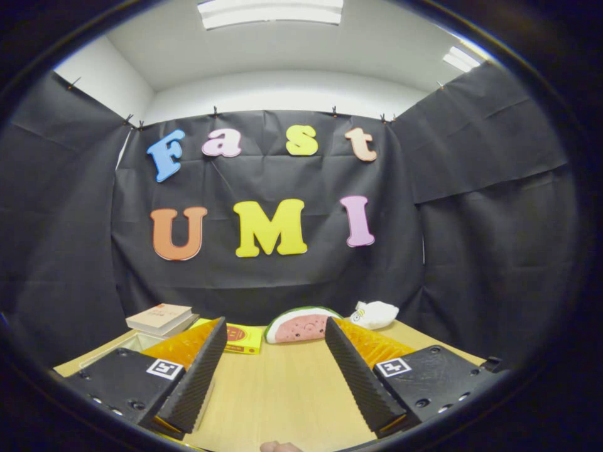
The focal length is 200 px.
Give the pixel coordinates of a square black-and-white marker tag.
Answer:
(165, 369)

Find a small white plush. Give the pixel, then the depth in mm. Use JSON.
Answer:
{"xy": [375, 313], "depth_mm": 653}

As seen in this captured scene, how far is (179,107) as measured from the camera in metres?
1.03

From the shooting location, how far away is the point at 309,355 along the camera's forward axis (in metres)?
0.53

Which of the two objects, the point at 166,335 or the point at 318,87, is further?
the point at 318,87

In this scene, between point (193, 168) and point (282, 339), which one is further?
point (193, 168)

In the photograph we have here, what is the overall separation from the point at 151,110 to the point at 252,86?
0.84 meters

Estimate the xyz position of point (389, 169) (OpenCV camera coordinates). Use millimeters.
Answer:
(552, -400, 1123)

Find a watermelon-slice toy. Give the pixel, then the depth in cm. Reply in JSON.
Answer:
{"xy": [301, 324], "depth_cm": 62.7}

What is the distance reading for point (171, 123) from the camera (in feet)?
3.20

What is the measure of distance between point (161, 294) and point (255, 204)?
74.6 cm

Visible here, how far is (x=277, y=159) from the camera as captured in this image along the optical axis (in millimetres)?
1047

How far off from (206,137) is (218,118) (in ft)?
0.59

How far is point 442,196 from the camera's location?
882mm

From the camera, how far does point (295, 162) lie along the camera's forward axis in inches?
41.59

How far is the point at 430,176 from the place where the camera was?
0.95 meters

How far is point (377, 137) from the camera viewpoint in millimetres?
1158

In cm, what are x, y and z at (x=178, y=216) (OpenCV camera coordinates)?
(-63.5, -5.8, 91.5)

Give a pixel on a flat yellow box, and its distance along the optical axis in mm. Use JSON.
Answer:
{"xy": [243, 338], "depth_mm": 570}

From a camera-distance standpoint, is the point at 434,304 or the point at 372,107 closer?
the point at 434,304

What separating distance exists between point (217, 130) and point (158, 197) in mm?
577
